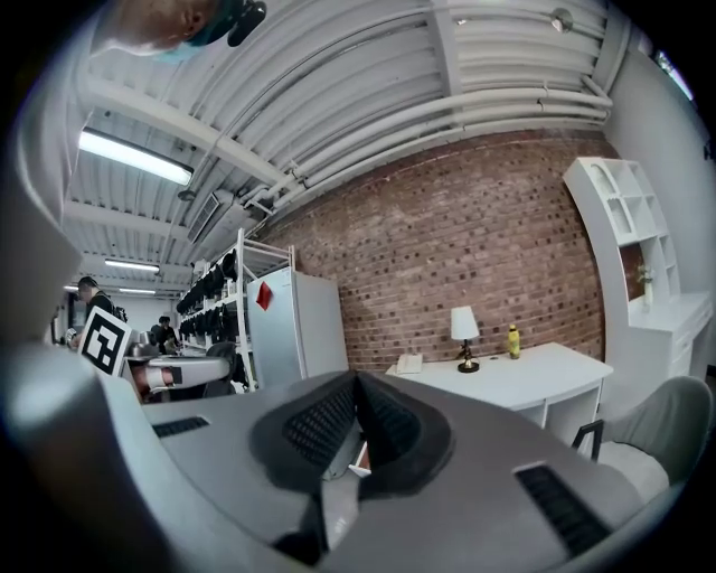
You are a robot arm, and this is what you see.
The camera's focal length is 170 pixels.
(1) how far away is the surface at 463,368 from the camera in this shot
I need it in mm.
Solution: 850 mm
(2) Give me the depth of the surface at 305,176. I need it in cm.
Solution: 150.4 cm
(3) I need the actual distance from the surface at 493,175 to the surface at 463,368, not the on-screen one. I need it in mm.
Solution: 1496 mm
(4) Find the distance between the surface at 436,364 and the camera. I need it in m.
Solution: 1.080 m
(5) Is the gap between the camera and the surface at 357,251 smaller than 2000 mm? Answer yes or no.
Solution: Yes
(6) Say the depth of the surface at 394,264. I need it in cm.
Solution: 133.2 cm
